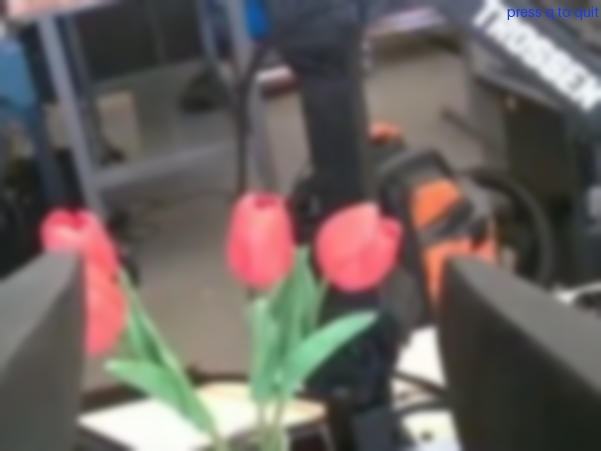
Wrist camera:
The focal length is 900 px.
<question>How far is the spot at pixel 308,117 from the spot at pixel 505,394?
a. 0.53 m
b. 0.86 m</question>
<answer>a</answer>
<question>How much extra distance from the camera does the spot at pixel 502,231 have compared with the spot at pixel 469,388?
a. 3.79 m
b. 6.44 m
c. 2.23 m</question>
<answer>c</answer>
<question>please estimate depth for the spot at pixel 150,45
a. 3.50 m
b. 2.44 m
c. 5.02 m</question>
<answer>a</answer>
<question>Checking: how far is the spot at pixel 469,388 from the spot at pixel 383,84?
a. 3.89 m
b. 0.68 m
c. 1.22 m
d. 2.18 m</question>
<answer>a</answer>
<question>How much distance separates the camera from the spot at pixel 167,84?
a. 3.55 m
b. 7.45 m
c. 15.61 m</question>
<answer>a</answer>
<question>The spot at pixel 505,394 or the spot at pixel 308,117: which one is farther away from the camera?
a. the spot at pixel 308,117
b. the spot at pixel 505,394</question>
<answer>a</answer>
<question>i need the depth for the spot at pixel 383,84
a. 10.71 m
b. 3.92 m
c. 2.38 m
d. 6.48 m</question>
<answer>b</answer>
